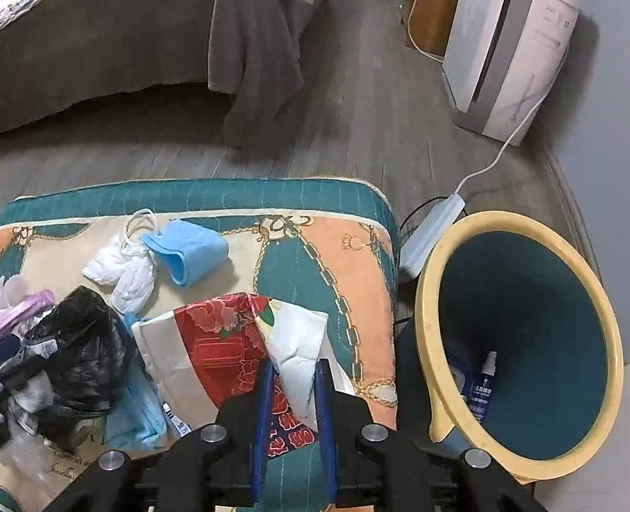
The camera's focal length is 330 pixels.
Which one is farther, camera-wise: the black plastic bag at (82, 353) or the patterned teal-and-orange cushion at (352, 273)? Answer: patterned teal-and-orange cushion
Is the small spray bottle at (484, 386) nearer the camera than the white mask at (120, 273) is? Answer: No.
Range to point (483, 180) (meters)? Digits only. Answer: 0.740
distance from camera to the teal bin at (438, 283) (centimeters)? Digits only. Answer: 24.8
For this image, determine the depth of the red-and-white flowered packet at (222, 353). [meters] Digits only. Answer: 0.116
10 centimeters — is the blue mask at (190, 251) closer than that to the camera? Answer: No.
